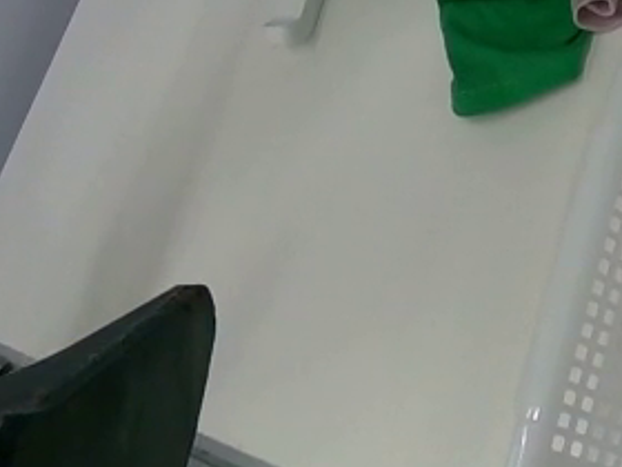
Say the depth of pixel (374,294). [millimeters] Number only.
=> 578
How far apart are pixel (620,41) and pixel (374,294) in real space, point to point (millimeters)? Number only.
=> 228
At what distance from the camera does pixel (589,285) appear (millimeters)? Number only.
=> 383
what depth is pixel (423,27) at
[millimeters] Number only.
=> 625
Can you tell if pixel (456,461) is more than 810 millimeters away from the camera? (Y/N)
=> N.
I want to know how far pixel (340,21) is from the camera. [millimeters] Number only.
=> 680
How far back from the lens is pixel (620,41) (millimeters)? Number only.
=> 519
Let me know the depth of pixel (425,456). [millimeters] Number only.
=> 520
